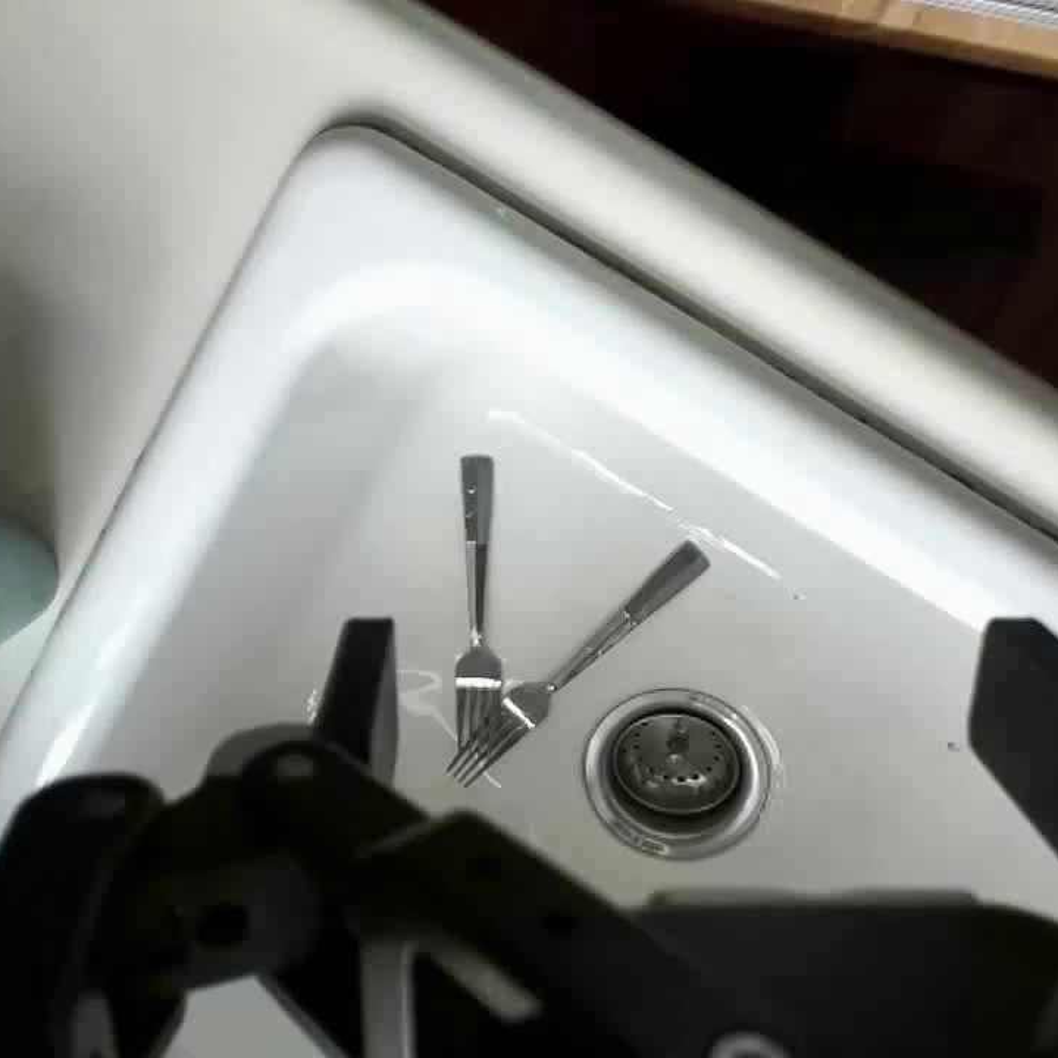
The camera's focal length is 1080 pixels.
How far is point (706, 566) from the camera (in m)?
0.638
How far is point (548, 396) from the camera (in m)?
0.626
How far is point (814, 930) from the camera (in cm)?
9.3
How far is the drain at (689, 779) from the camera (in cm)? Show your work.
Physical size ≈ 11.5 cm
Edges: (594, 732), (758, 814)
Size in pixels = √((758 - 594)² + (814 - 732)²) = 183 px
Depth = focal length × physical size / size in pixels = 1080 × 11.5 / 183 = 67.9 cm
